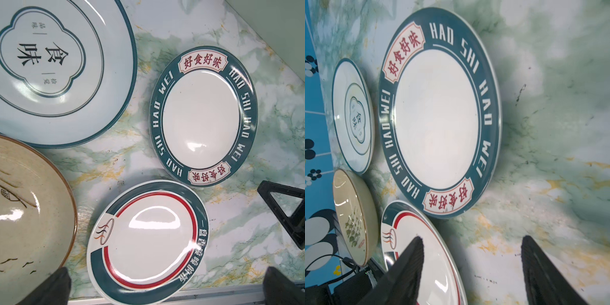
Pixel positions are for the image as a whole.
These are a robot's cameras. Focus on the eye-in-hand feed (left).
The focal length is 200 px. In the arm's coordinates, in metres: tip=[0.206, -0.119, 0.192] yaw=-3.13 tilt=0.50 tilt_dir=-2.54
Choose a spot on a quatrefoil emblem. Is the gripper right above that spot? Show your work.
Quatrefoil emblem: pixel (24, 61)
Where the gripper would land: (104, 181)
Offset right in the image: about -0.074 m
Offset up in the image: about 0.127 m
Image right, in the arm's axes = (cos(yaw), sin(yaw)) = (cos(-3.13), sin(-3.13)) = (-1.000, -0.012)
Image up, in the arm's axes = (-sin(yaw), cos(yaw)) = (0.012, -1.000)
Move = offset right * image right + offset up * image up = -0.074 * (-1.000, -0.012) + 0.127 * (0.012, -1.000) = (0.076, -0.126) m
Goal = tip + move = (0.206, -0.119) + (0.076, -0.126) = (0.282, -0.245) m
Length of the move = sqrt(0.076^2 + (-0.126)^2) = 0.147 m
Lined up (within 0.02 m)? 0.147 >= 0.02, so no
